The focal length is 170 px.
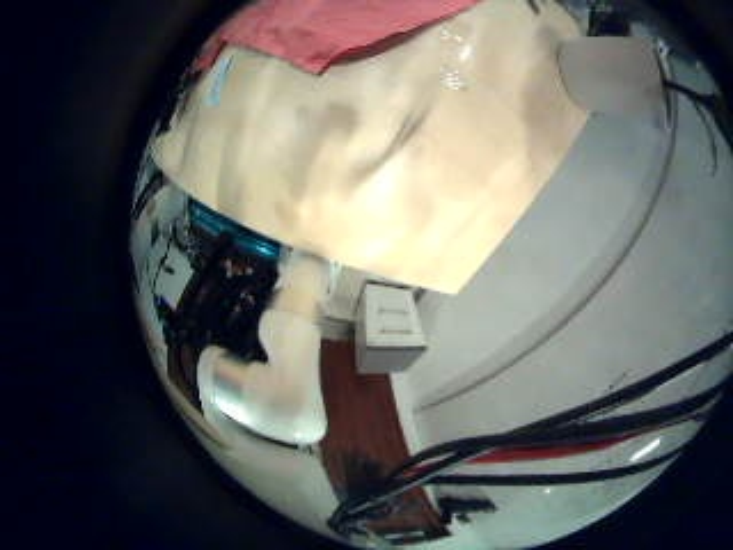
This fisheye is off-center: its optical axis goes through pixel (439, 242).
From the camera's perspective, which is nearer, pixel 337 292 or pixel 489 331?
pixel 489 331

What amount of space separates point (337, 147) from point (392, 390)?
1.550 metres

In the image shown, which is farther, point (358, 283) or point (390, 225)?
point (358, 283)

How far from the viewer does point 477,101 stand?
208 millimetres

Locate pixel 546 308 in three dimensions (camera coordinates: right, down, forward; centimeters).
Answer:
(45.4, 28.1, 63.1)

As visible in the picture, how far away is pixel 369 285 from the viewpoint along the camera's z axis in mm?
1236

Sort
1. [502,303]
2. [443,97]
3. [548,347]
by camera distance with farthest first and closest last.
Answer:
[502,303], [548,347], [443,97]

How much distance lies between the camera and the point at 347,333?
4.674 feet

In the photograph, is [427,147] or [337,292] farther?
[337,292]

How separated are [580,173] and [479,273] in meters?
0.757

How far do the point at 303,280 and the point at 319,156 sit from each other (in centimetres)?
18.7

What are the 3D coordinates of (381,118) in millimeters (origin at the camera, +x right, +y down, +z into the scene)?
(-77, -165, 190)

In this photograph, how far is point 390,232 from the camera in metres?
0.290

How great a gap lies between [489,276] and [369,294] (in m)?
0.838

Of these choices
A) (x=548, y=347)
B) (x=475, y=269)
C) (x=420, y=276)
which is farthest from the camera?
(x=548, y=347)

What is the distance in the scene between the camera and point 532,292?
0.704 meters

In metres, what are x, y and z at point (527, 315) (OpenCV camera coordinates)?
(0.397, 0.328, 0.685)

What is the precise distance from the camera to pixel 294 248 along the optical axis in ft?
0.871

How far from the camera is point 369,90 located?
164 mm

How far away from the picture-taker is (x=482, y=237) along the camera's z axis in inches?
14.18

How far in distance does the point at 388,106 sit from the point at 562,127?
33.6 centimetres

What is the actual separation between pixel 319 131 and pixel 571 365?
0.956m

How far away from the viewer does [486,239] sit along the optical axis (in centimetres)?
36.8
